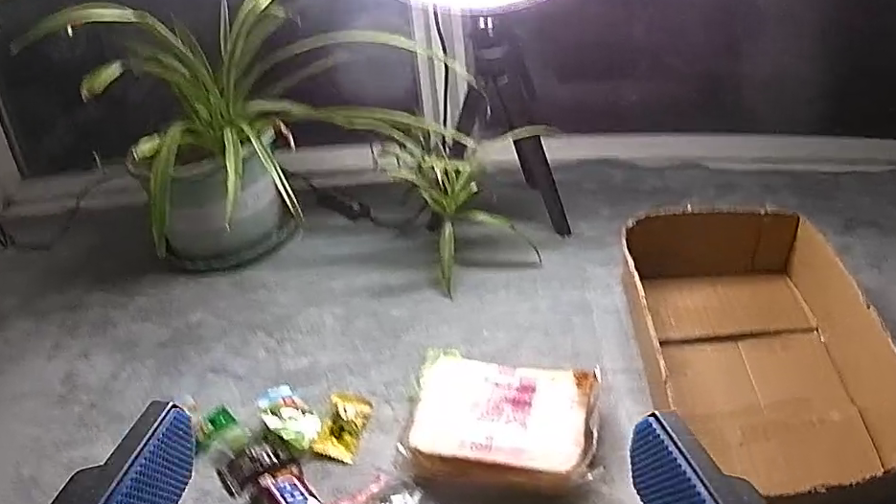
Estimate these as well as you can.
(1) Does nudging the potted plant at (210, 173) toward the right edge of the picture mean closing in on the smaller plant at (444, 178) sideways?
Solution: Yes.
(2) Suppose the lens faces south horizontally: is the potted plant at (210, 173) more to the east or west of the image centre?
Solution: East.
